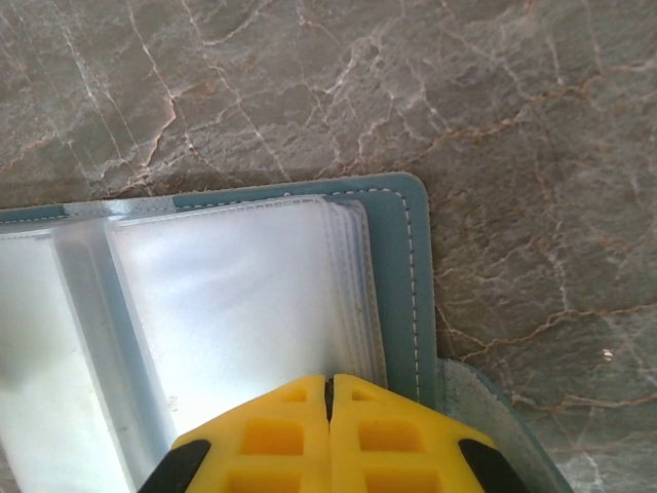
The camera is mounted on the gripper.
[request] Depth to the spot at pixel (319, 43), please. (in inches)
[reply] 3.1 in
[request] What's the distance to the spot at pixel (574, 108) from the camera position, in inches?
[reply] 2.7 in
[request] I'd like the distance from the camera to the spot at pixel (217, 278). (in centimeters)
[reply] 9.2 cm
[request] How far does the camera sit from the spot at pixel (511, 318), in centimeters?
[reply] 8.1 cm
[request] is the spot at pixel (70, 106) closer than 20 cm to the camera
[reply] yes
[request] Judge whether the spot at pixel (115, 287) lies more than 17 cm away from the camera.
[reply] no
